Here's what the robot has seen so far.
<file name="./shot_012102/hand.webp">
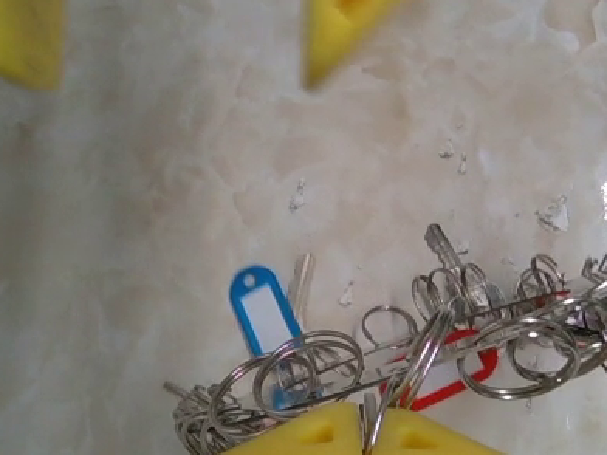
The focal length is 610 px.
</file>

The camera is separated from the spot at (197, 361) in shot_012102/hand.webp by 26.7 centimetres.
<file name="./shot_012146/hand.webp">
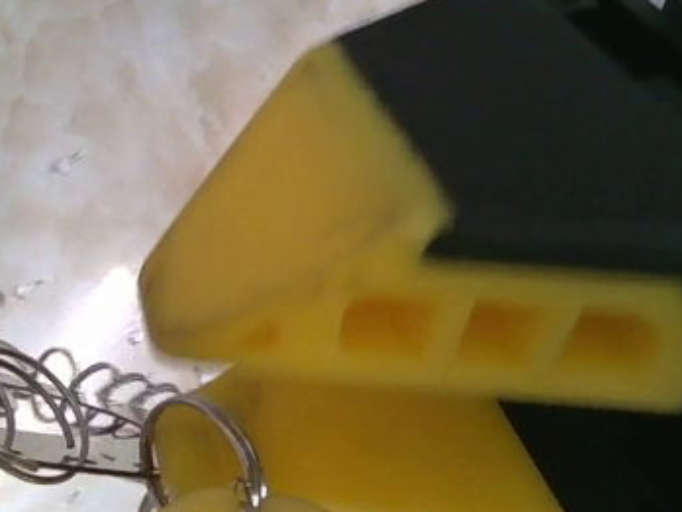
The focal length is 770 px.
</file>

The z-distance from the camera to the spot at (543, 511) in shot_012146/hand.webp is 12.1 centimetres.
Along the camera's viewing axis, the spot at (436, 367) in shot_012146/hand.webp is 8.7 centimetres out.
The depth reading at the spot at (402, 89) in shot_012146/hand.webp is 8.7 centimetres.
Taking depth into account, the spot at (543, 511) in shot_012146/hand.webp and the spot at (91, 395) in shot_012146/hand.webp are 22.5 centimetres apart.
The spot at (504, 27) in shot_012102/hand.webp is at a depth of 29.1 centimetres.
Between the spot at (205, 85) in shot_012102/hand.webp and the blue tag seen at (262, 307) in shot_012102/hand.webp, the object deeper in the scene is the spot at (205, 85) in shot_012102/hand.webp.
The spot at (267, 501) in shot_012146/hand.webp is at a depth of 8.7 centimetres.
